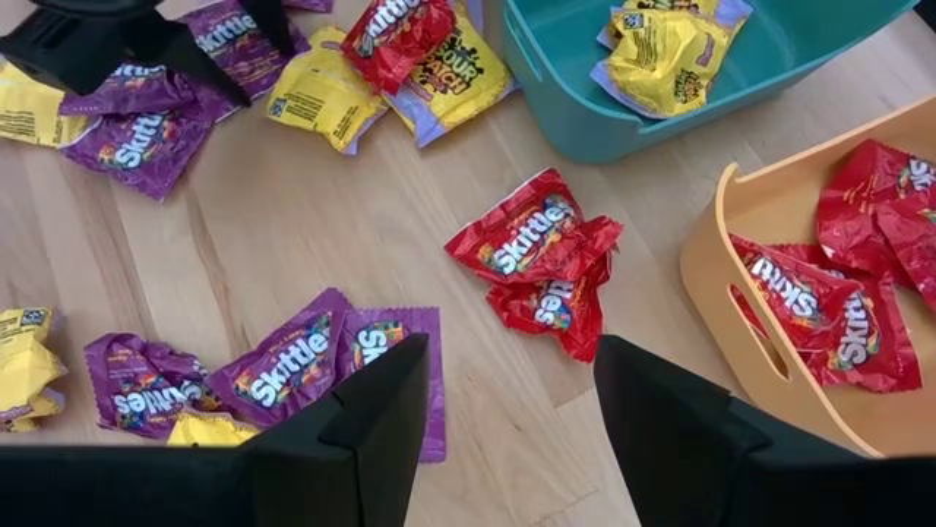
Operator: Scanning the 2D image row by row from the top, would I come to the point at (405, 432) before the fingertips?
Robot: No.
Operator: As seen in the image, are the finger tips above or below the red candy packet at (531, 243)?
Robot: The finger tips appear below the red candy packet at (531, 243) in the image.
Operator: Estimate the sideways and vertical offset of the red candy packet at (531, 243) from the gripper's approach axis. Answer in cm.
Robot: Aligning the claw with the red candy packet at (531, 243) in the tool frame takes 2.5cm right and 2.4cm down.
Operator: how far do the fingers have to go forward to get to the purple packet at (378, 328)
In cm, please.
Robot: Approx. 13.7cm.
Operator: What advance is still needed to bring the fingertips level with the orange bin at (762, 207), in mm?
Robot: Roughly 180mm.
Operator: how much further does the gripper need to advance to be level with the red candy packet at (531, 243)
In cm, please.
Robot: Looks like 15.3cm.
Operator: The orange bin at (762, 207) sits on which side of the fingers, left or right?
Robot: I'm going with right.
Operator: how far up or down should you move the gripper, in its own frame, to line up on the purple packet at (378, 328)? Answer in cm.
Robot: The TCP, moving up or down in the end effector's frame to center on the purple packet at (378, 328), needs to go 6.8cm down.
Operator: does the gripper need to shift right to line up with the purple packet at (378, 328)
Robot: no
